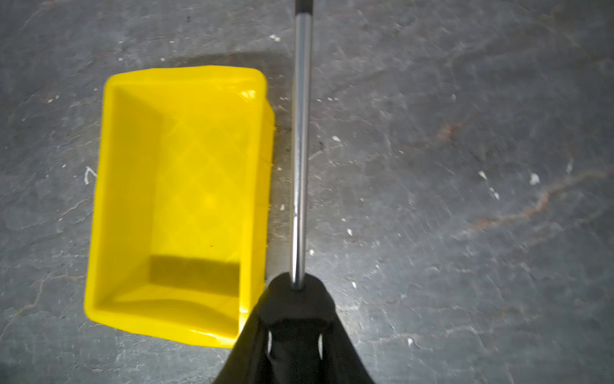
1. Out of the point at [541, 69] and the point at [342, 345], which is closer in?
the point at [342, 345]
2. camera to the point at [414, 96] distance pls
24.9 cm
3. What's the distance to the point at [204, 77] from the camera position?
21.2 cm
4. Can you estimate how far the point at [342, 345] is from the point at [512, 46]?
33.8 cm
5. Judging from the image, how far is the point at [204, 77] from the point at [239, 65]?
9.2 cm
